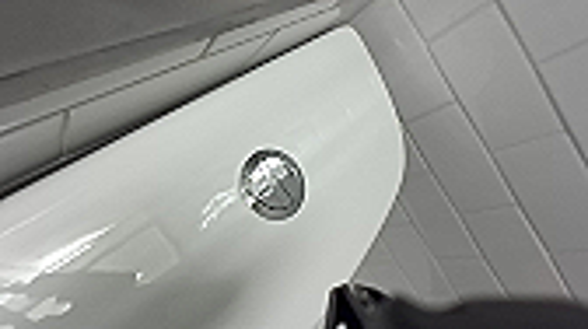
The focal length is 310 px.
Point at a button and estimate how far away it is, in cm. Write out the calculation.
Position in the image: (271, 183)
Edge pixels: (271, 148), (271, 218)
Apparent size = 218 - 148 = 70 px
Physical size ~ 5.7 cm
Depth = focal length * physical size / apparent size = 310 * 5.7 / 70 = 25.2 cm
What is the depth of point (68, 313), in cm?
16.0
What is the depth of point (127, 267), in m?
0.180
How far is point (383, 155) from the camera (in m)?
0.339
